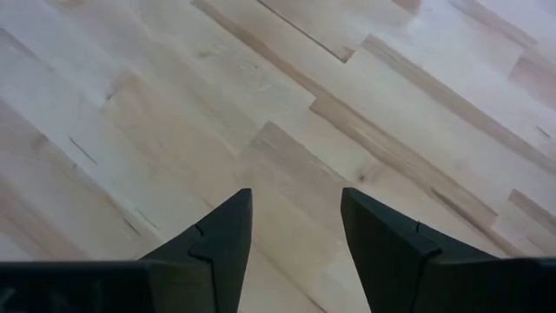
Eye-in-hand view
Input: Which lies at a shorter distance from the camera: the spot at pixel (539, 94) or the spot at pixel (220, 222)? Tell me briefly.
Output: Going with the spot at pixel (220, 222).
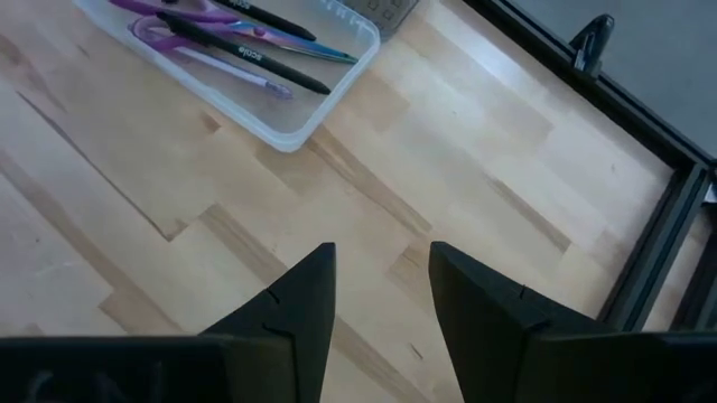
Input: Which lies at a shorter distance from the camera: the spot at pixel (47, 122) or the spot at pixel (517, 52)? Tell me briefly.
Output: Going with the spot at pixel (47, 122).
